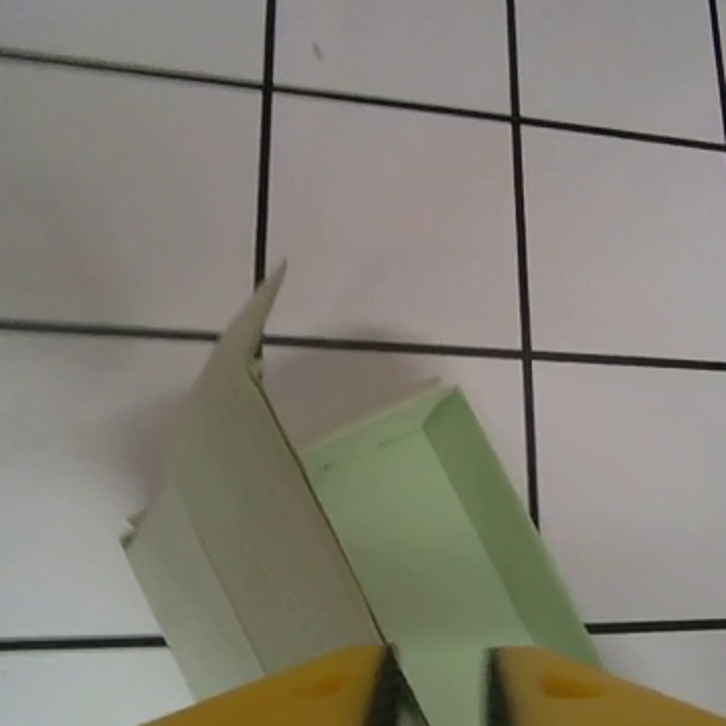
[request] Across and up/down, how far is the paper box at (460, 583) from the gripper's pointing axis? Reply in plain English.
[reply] In the gripper's own frame, pointing the fingers straight at the paper box at (460, 583) calls for a shift of 0.3 in to the right and 4.3 in down.
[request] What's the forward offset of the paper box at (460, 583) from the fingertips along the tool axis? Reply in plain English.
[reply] In the pointing direction, the distance still to close between the jaws and the paper box at (460, 583) is 5.9 in.
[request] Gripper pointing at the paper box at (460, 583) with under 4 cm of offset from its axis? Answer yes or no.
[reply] no
